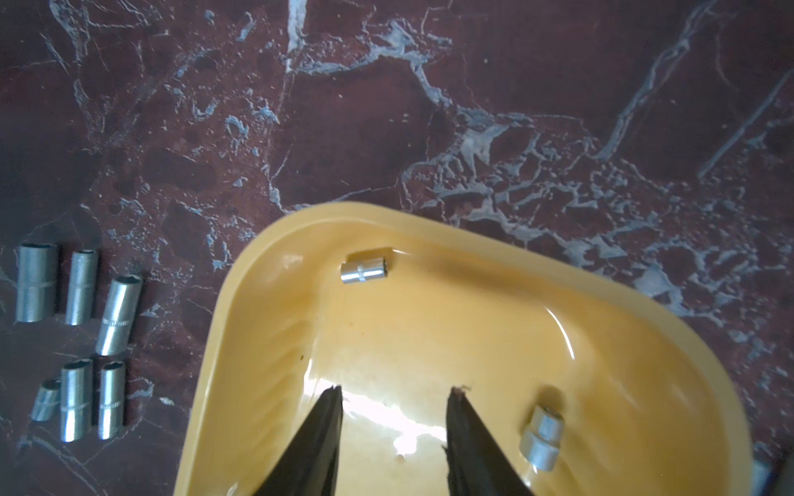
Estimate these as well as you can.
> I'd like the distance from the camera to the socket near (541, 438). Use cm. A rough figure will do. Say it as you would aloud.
Thirteen centimetres
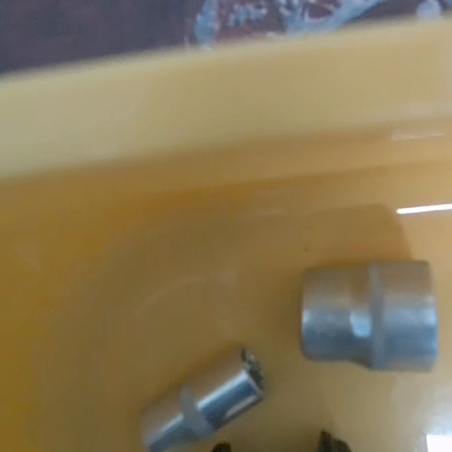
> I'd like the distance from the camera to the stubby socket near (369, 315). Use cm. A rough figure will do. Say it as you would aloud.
Eight centimetres
